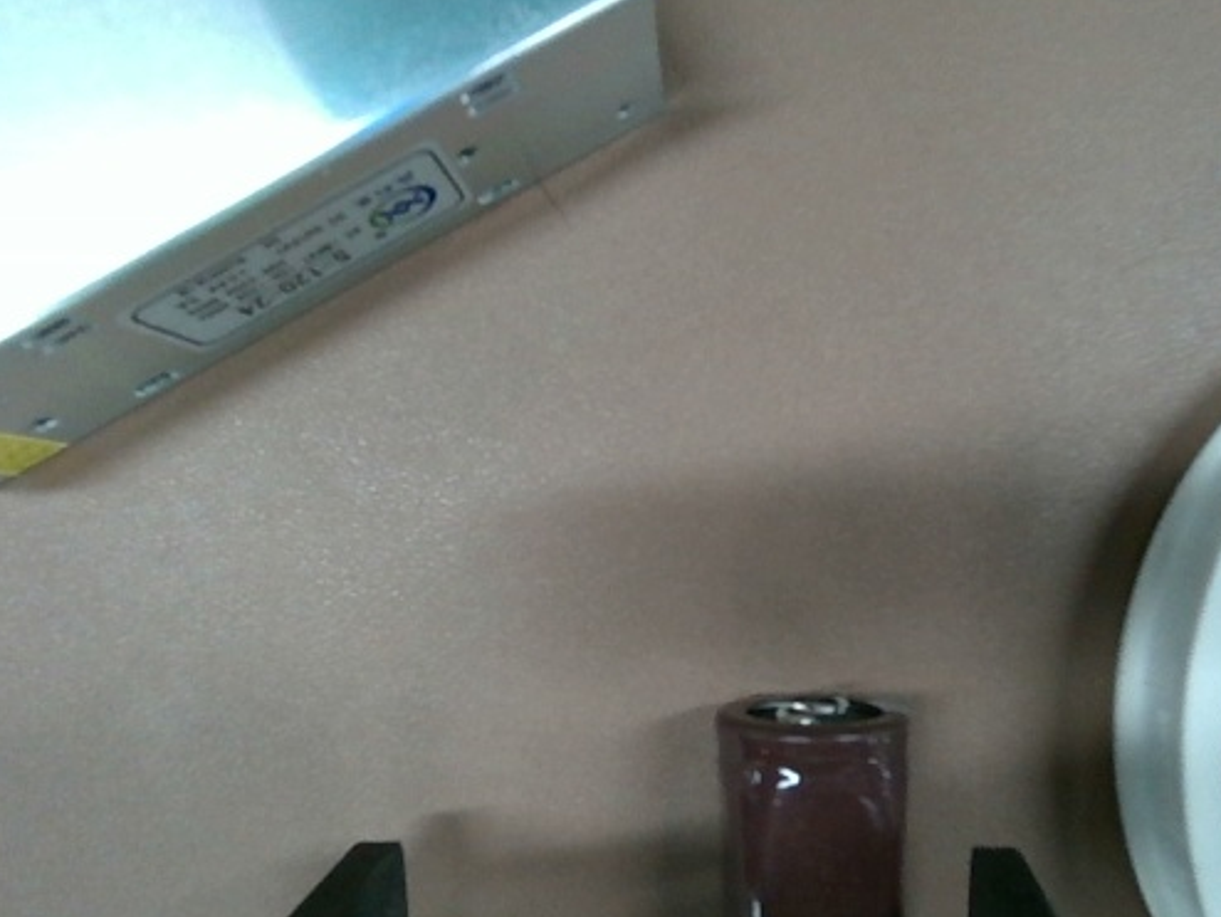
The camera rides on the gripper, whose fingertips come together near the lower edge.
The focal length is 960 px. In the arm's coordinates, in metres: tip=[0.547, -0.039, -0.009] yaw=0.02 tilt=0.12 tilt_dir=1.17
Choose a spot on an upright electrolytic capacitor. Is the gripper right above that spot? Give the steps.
Upright electrolytic capacitor: pixel (811, 900)
Going straight down, the gripper lands at: (686, 899)
Error right in the image ≈ 0.018 m
Error up in the image ≈ 0.009 m
Image right, in the arm's axes = (cos(yaw), sin(yaw)) = (cos(0.02), sin(0.02)) = (1.000, 0.020)
Image up, in the arm's axes = (-sin(yaw), cos(yaw)) = (-0.020, 1.000)
Move = error right · image right + error up · image up = 0.018 · (1.000, 0.020) + 0.009 · (-0.020, 1.000) = (0.018, 0.009) m
Target = tip + move = (0.547, -0.039) + (0.018, 0.009) = (0.565, -0.030) m
Distance to move = √(0.018² + 0.009²) = 0.02012 m
Lined up (within 0.02 m)? 0.02012 ≥ 0.02, so no
